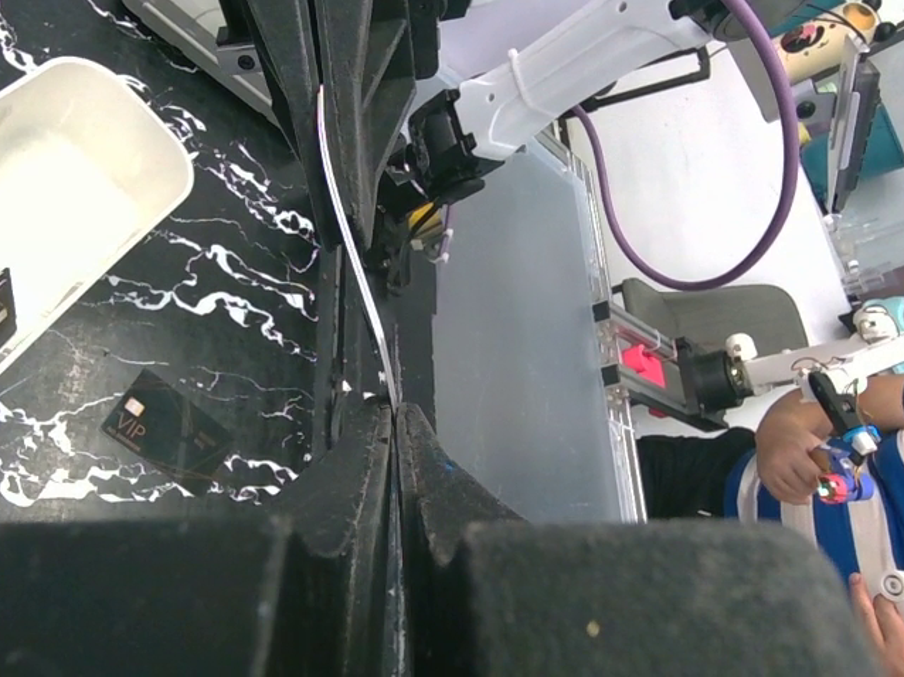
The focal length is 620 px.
1. Planning a pinch grasp: is the black credit card near 155,422 narrower than the 7 centimeters finger gap?
yes
2. what depth is the black credit card near 155,422 at
I need it in cm.
~41.3 centimeters
3. What is the distance between the black credit card near 155,422 and the white tray near 38,184, measured point to point? I need it in cm.
~17.5 centimeters
